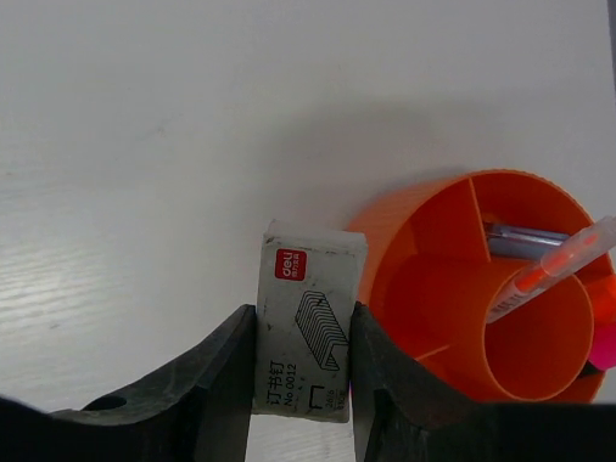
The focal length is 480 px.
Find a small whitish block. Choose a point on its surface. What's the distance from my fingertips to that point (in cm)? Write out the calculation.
Where the fingertips would meet: at (302, 315), depth ≈ 14.9 cm
Small whitish block: at (312, 266), depth ≈ 13.1 cm
Forward = object depth - fingertip depth = 13.1 - 14.9 = -1.8 cm
Right of the fingertips ≈ 0.3 cm
Down from the fingertips ≈ -1.6 cm
Straight-line distance = √(forward² + right² + down²) = √((-1.8)² + 0.3² + (-1.6)²) = 2.4 cm
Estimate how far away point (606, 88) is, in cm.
36.9
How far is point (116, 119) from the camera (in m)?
0.26
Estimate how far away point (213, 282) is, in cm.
28.1
